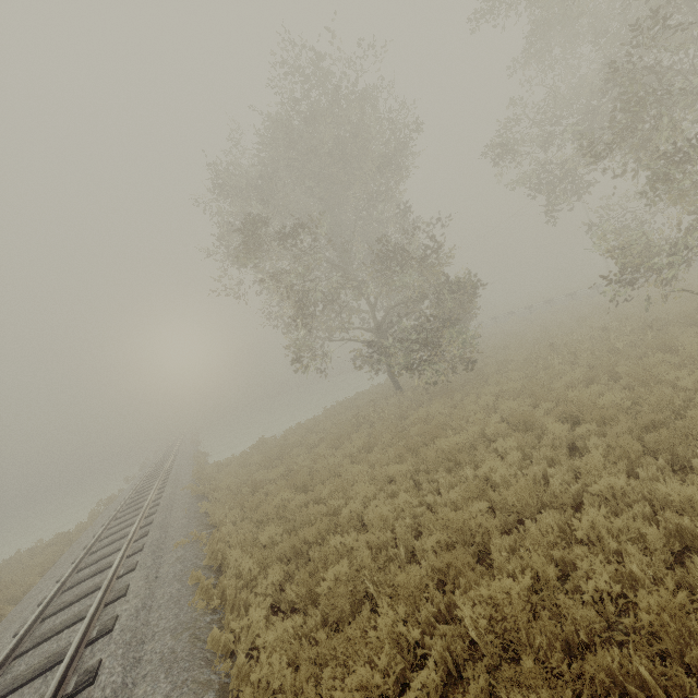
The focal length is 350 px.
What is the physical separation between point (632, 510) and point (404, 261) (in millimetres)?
12079

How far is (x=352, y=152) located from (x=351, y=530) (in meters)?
14.9

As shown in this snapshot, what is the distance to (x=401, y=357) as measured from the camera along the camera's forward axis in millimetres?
15016

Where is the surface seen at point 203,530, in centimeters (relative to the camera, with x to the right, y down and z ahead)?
(-447, 557, 1070)

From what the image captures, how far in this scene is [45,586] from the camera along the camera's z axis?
1106 centimetres

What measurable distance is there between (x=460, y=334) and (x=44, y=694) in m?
14.0

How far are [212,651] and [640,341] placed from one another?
47.9 feet

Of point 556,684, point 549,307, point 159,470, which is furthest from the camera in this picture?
point 549,307

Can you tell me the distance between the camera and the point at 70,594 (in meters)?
9.06

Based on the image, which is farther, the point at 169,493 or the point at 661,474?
the point at 169,493

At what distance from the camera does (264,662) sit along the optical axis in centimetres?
433

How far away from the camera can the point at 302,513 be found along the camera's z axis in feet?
28.4

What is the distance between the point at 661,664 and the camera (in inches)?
129

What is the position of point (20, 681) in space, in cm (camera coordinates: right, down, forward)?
(-558, 564, 593)

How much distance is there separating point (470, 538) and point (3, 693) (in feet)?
26.7

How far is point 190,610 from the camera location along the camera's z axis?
6.40 meters

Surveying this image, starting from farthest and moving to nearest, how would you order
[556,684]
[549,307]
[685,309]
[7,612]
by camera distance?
[549,307] > [685,309] > [7,612] > [556,684]

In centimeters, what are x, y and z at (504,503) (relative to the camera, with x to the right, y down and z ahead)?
(276, 274, 621)

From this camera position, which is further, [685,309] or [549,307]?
[549,307]

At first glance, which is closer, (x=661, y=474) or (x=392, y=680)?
(x=392, y=680)

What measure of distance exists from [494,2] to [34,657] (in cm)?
2435

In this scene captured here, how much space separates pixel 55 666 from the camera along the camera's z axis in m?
6.02
